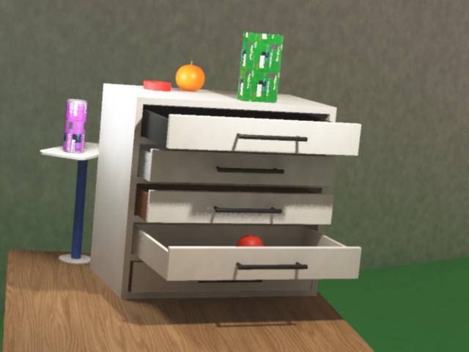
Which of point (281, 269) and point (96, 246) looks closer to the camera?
point (281, 269)

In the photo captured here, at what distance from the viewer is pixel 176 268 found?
8.007 ft

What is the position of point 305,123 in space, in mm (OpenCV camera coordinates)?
(164, -120, 2570)

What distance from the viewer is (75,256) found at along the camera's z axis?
297.5 cm

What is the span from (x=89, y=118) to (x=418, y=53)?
8.046 ft

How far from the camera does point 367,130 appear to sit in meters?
6.894

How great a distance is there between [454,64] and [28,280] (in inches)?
199.34

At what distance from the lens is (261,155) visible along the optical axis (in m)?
2.659

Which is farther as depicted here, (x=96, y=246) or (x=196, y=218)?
(x=96, y=246)

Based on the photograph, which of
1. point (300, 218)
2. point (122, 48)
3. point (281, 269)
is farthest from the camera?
point (122, 48)

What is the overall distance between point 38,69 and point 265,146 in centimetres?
299.5

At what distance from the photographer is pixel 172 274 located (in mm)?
2439

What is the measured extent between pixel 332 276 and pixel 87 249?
10.697ft

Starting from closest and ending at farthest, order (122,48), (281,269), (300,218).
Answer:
1. (281,269)
2. (300,218)
3. (122,48)

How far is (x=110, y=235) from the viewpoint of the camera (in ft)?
9.050

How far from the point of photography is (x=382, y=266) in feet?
23.676

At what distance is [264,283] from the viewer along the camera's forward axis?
2791 mm

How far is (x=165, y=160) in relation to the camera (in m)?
2.570

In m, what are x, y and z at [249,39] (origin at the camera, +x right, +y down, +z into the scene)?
(0.036, -0.328, 2.707)

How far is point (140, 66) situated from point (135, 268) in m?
3.161

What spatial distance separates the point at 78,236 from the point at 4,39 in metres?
2.443

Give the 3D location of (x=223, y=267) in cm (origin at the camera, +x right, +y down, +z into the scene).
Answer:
(-2.4, 20.2, 248.3)
